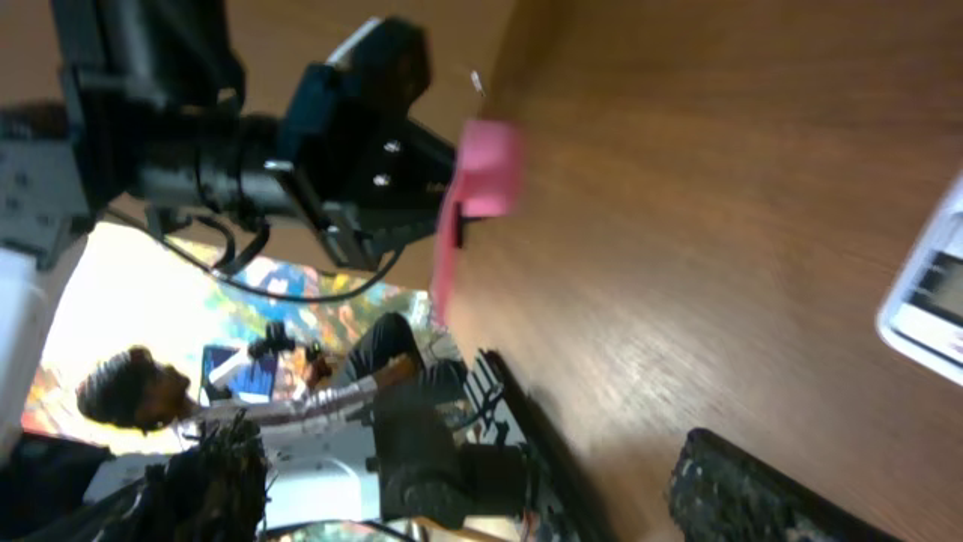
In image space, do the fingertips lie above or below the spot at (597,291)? below
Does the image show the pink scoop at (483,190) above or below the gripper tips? above
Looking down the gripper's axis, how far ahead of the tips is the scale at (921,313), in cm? 10.9
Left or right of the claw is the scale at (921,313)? right
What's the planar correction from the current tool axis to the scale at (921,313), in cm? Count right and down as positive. +18.9, +3.1
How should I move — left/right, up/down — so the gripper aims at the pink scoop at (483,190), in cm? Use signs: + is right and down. +0.2, -1.2
